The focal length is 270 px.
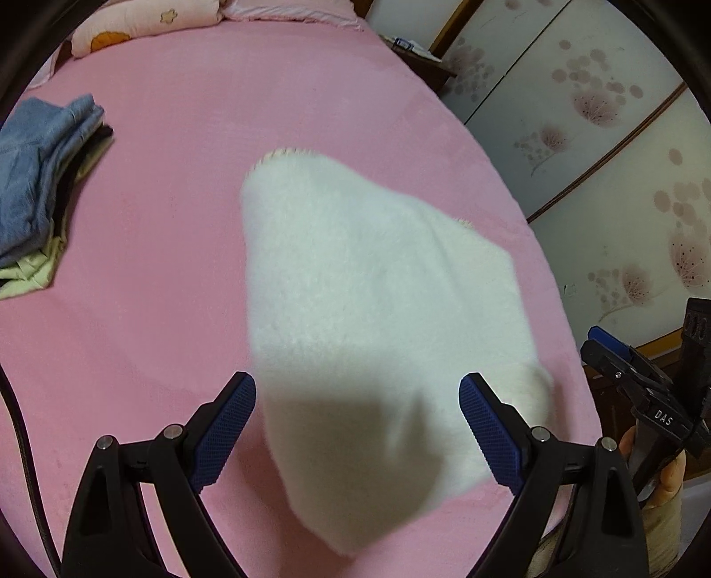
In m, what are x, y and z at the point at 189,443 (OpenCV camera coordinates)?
(-0.050, 0.044, 0.065)

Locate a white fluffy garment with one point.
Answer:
(378, 289)

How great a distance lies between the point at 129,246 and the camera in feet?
0.638

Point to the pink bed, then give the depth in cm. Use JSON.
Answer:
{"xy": [178, 311], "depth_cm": 19.2}

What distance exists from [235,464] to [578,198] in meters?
1.294

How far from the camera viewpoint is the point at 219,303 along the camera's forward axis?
0.209 m

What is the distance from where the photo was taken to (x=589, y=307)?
797 mm

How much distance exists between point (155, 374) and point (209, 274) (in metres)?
0.098

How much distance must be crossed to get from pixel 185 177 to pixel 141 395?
235 mm

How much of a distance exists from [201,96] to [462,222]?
1.579 feet

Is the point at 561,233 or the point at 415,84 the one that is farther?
the point at 561,233

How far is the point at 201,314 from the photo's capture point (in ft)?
0.656

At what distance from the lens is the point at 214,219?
238 millimetres

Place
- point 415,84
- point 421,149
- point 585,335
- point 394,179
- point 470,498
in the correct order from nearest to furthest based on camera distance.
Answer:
point 470,498 < point 394,179 < point 421,149 < point 415,84 < point 585,335

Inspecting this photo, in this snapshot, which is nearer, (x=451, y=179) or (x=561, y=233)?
(x=451, y=179)

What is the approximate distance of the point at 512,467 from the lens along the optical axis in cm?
6.2

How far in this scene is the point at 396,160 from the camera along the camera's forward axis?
1.258ft

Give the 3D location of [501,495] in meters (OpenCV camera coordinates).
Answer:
(0.157, 0.206, 0.204)

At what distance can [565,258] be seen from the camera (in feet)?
2.914
